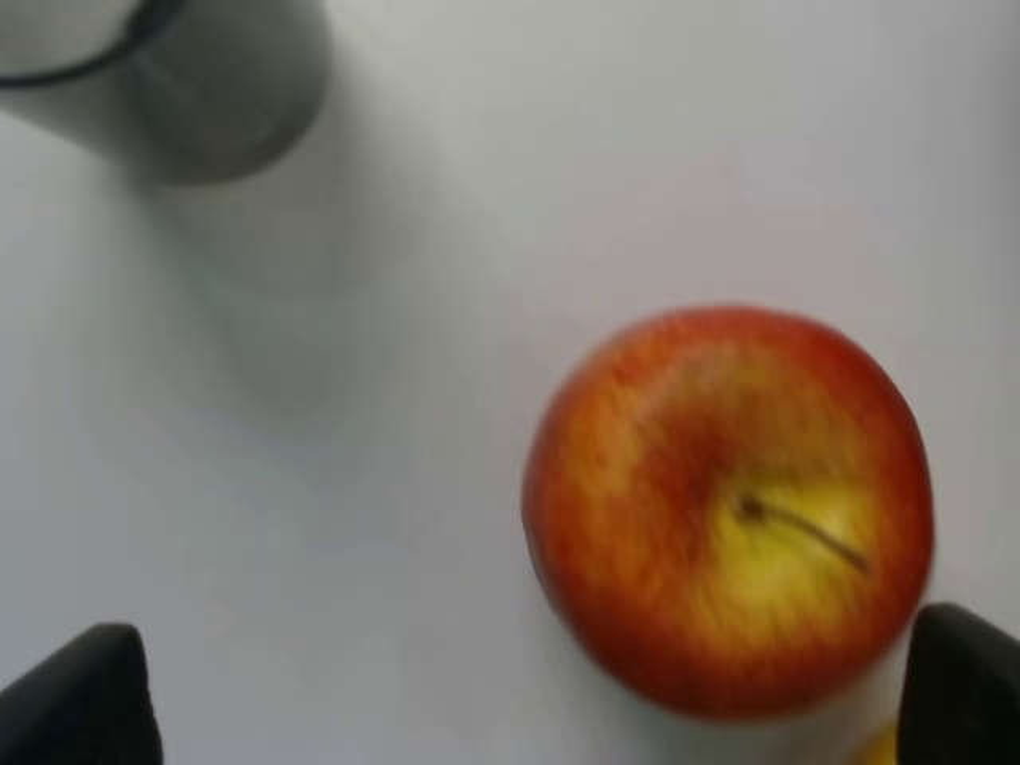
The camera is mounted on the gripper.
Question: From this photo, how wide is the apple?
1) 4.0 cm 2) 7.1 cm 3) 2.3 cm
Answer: 2

